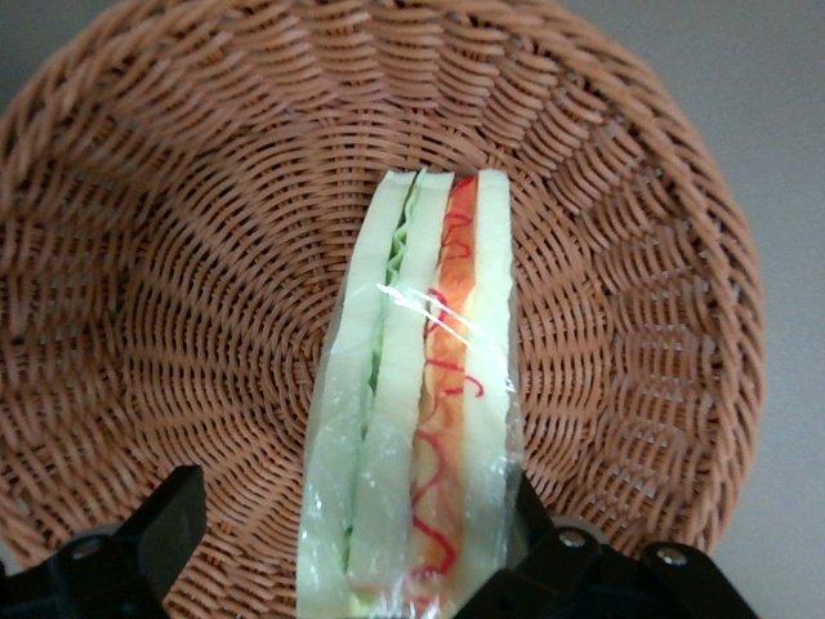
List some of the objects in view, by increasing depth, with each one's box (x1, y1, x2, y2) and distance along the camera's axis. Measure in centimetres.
wrapped sandwich: [296, 170, 522, 619], 12.4 cm
brown wicker basket: [0, 0, 764, 618], 20.6 cm

